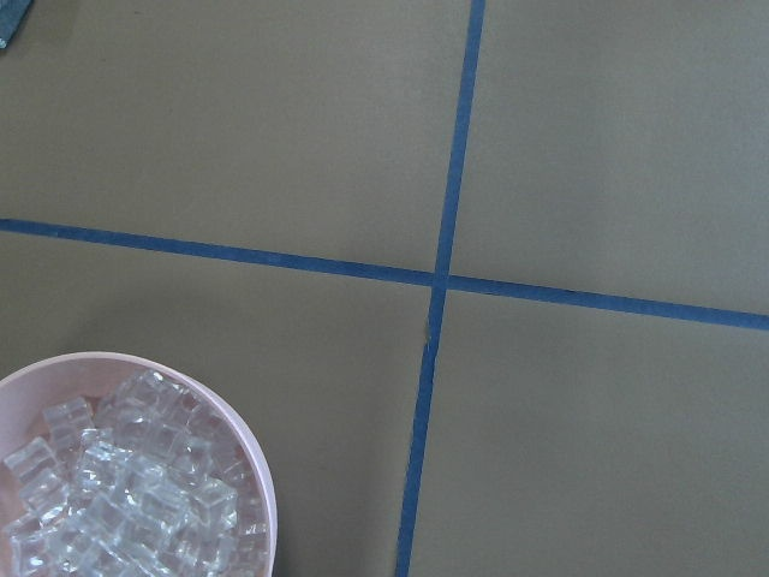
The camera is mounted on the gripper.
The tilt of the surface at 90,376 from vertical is 19°.
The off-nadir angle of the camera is 8°.
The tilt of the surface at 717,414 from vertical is 90°.
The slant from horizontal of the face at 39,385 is 78°.
